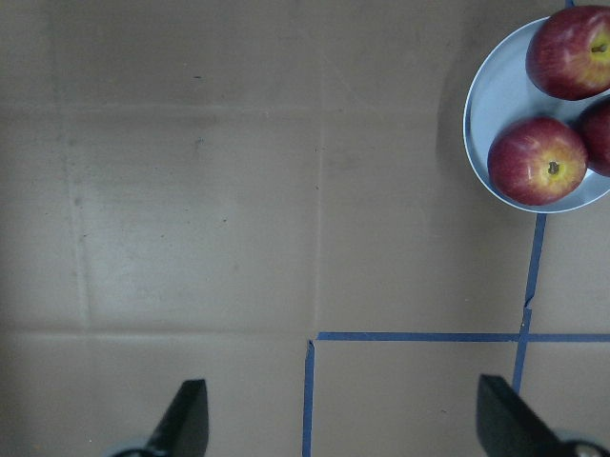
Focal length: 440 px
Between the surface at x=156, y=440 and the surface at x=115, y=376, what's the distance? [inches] They're about 17.0in apart.
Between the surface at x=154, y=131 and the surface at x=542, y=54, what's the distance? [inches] They're about 14.0in apart.
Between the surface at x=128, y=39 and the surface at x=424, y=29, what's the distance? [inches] They're about 10.9in apart.
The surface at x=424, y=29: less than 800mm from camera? Yes.
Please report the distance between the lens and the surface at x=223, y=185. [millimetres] 445mm or so.
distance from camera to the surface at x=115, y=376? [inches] That's 19.4in.
